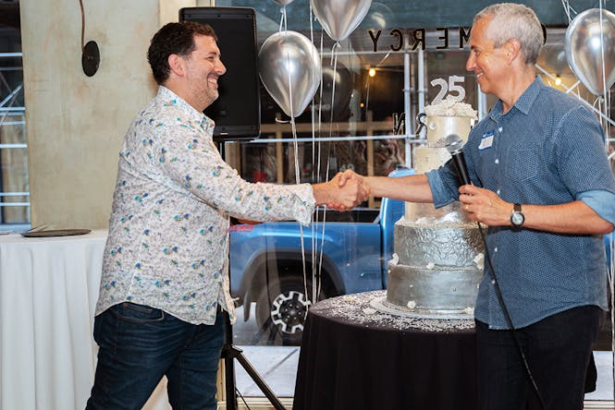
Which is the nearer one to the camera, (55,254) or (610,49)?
(55,254)

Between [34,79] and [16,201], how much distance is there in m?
1.07

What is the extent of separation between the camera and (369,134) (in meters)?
4.03

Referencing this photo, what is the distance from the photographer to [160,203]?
7.39 ft

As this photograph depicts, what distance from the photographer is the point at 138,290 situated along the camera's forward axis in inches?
88.2

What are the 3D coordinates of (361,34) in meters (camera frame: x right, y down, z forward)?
(0.26, -0.82, 4.00)

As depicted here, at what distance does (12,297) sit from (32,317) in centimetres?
9

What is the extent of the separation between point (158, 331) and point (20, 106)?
2.74 m

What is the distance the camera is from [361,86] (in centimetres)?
401

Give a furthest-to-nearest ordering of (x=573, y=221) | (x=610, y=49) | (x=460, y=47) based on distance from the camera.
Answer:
(x=460, y=47) → (x=610, y=49) → (x=573, y=221)

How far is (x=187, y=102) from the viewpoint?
2.36 meters

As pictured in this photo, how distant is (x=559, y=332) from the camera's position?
2.10 meters

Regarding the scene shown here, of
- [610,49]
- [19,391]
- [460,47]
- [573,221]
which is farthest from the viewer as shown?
[460,47]

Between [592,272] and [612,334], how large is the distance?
69.2 inches

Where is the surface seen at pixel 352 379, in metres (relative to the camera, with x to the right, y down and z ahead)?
(0.16, 0.61, 2.87)

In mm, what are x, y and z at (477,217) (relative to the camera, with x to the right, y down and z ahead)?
(428, 31, 2061)

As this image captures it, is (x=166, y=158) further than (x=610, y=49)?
No

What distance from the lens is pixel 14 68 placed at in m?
4.61

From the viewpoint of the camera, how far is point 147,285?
7.36ft

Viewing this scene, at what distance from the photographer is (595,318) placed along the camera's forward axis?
6.93 ft

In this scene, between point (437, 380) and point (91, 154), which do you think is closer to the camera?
point (437, 380)

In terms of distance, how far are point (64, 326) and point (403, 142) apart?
1.95 m

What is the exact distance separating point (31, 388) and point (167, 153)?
97 cm
